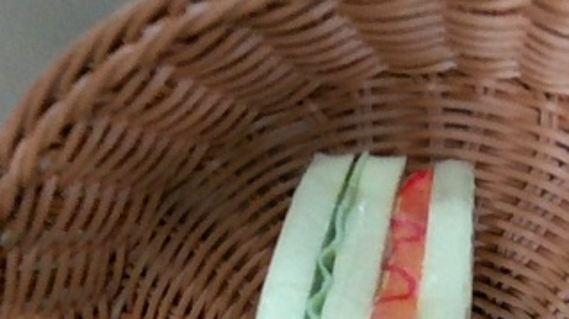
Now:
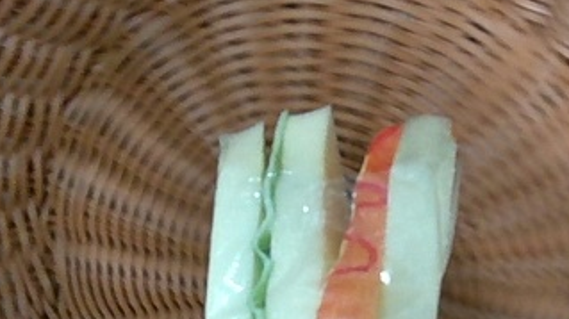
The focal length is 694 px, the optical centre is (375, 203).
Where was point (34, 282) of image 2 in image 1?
out of view
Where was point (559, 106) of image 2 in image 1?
out of view
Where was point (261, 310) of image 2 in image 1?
moved
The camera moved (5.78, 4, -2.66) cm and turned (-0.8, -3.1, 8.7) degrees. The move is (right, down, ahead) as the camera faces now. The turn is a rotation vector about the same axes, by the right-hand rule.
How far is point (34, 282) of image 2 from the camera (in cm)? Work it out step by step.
Same point in image 1: out of view, so can't triangulate
Depth by eye ≈ 26.7 cm
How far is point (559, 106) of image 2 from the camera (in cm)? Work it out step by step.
Same point in image 1: out of view, so can't triangulate
Depth by eye ≈ 22.5 cm
